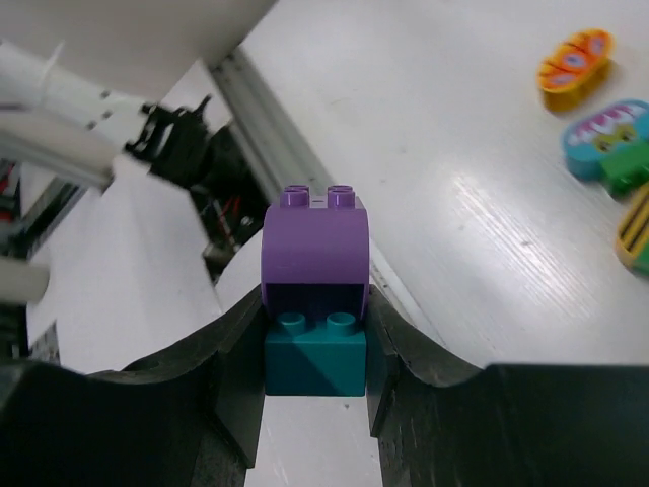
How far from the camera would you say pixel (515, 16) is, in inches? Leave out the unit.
16
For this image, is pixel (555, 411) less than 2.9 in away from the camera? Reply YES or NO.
YES
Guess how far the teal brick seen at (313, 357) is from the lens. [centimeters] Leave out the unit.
12
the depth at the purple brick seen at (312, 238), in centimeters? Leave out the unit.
12
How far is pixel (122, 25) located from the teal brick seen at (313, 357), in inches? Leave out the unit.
27
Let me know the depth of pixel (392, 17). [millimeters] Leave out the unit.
493
